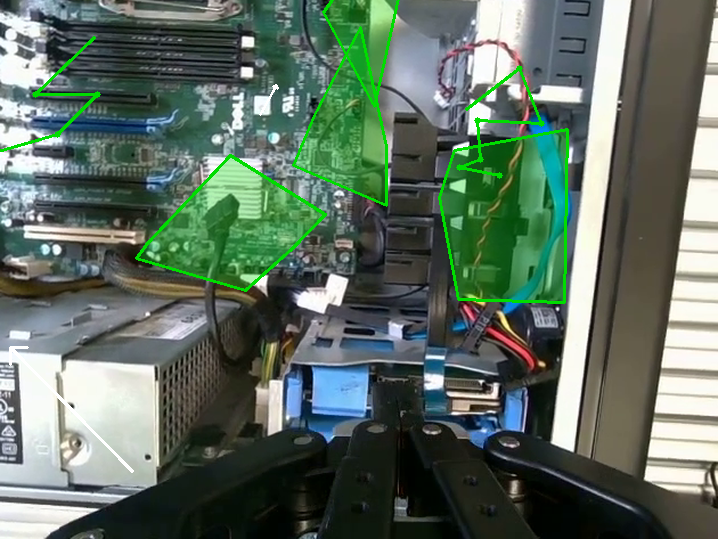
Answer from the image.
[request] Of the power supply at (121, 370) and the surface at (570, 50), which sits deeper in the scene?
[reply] surface at (570, 50)
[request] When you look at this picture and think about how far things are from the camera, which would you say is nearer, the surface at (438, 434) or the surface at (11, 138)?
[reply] surface at (438, 434)
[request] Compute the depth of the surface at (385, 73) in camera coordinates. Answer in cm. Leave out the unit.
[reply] 33.8
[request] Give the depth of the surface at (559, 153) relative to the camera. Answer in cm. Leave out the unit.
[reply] 19.9
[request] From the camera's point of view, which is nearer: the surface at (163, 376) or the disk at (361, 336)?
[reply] surface at (163, 376)
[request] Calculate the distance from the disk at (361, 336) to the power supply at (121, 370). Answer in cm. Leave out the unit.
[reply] 12.6
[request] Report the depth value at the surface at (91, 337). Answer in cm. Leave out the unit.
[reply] 23.2
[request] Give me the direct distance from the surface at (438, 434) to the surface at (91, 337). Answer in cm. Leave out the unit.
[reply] 20.1
